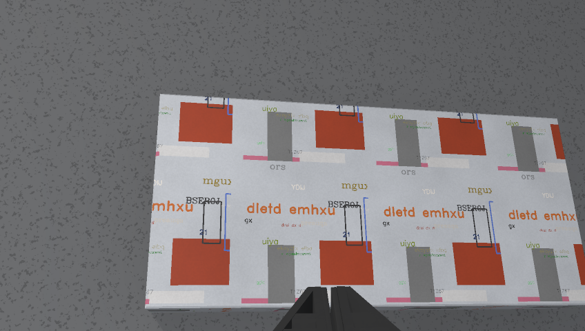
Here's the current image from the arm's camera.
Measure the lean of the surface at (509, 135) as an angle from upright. 90°
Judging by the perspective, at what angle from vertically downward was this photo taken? 21°
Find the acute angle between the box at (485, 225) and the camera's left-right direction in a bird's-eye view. 1°
